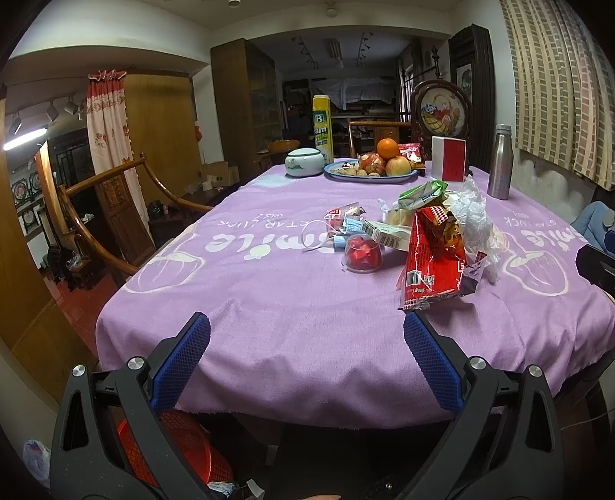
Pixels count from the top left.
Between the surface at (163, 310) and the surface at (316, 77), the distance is 580 cm.
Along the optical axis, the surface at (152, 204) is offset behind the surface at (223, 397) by 150 cm.
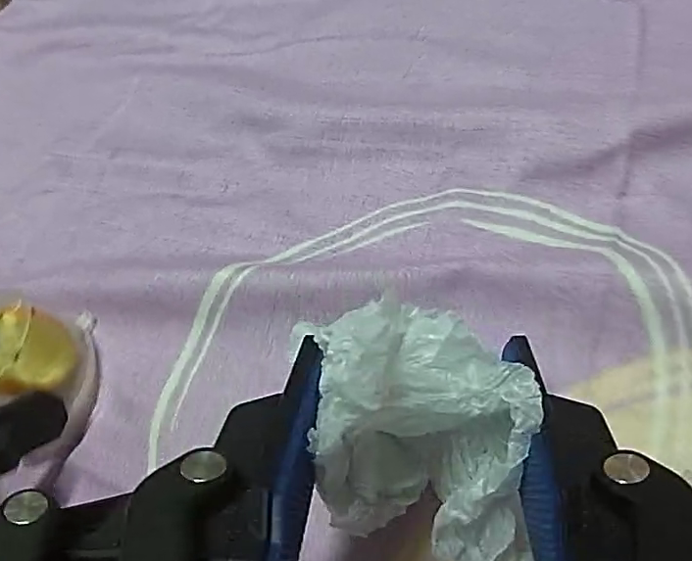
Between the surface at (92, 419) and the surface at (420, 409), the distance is 13 cm.
